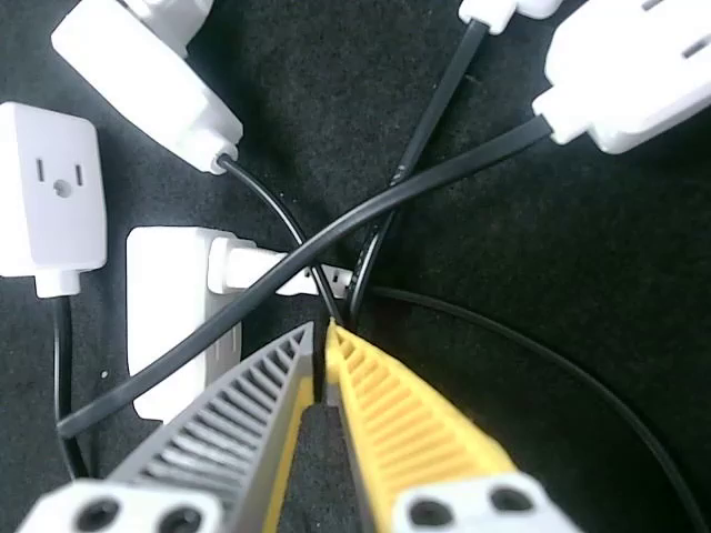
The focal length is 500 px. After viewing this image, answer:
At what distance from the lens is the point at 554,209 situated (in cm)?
12.2

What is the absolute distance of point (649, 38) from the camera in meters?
0.094

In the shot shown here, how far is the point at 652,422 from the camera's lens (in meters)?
0.116

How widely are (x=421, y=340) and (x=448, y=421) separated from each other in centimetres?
4.3

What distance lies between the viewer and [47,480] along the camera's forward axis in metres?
0.175

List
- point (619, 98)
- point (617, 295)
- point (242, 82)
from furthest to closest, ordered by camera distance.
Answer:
point (242, 82) > point (617, 295) > point (619, 98)

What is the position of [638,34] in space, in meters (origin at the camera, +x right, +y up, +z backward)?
(0.055, 0.042, -0.095)

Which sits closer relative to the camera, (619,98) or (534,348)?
(619,98)

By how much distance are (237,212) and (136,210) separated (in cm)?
3.6

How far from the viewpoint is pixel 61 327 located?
154 mm

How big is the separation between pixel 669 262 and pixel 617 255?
1.1 centimetres

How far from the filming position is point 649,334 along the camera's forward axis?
0.116 meters

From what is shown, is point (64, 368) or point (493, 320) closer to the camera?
point (493, 320)

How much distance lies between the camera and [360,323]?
13.7 centimetres

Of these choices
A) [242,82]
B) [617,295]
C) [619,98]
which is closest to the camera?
[619,98]

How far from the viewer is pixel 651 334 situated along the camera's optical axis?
0.116m

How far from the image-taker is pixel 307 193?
0.465ft

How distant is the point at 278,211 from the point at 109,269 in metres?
0.071

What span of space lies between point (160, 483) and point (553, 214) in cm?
10.1

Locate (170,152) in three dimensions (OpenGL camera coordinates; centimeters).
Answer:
(-5.3, 3.3, -15.6)

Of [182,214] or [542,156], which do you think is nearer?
[542,156]

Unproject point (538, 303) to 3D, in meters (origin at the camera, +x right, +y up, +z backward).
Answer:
(0.048, -0.011, -0.124)

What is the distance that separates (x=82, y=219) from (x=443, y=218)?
0.107 m
